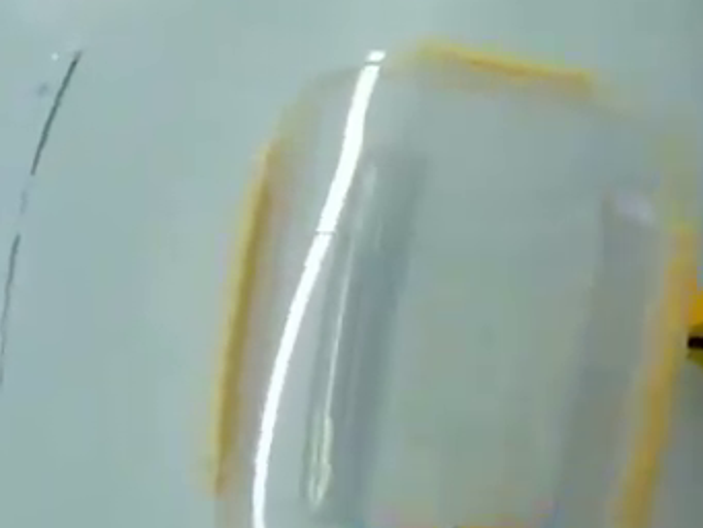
<question>Tell me how far into the scene pixel (299, 526) sits, measured from the camera.</question>
<answer>19.1 cm</answer>
<question>Depth to pixel (510, 450), please.</question>
<answer>17.3 cm</answer>
<question>From pixel (363, 337), how far is pixel (299, 526)?</question>
<answer>10.4 cm</answer>
<question>Depth ordering question: pixel (650, 467) in front of pixel (580, 110) relative to the camera? Answer yes or no.</question>
<answer>yes</answer>
<question>What's the distance from my viewpoint to pixel (570, 279)?</question>
<answer>17.9 cm</answer>
<question>Estimate how far from the lens pixel (330, 460) is.</question>
<answer>19.2 cm</answer>
<question>Range to pixel (363, 337)?</question>
<answer>19.8 cm</answer>
